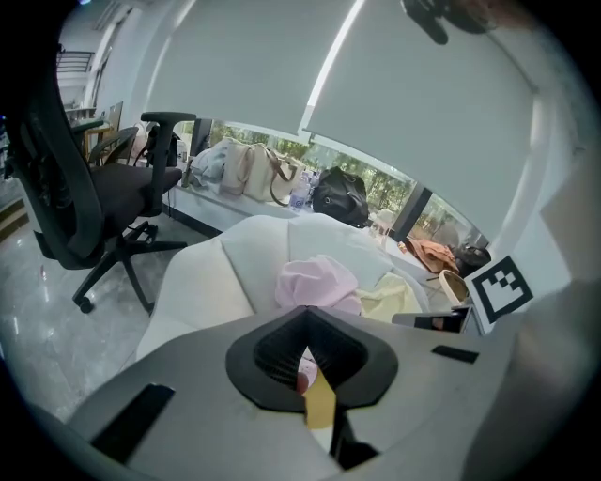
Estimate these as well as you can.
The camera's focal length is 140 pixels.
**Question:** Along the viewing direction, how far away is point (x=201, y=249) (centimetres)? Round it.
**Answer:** About 33 cm

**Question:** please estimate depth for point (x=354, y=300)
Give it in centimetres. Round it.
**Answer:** About 38 cm

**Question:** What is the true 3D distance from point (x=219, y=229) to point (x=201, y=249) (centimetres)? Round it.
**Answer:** About 55 cm

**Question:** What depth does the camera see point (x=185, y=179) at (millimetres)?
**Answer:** About 614 mm

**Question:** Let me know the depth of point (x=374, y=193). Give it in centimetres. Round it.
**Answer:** About 101 cm

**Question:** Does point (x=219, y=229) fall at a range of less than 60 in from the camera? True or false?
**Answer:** True

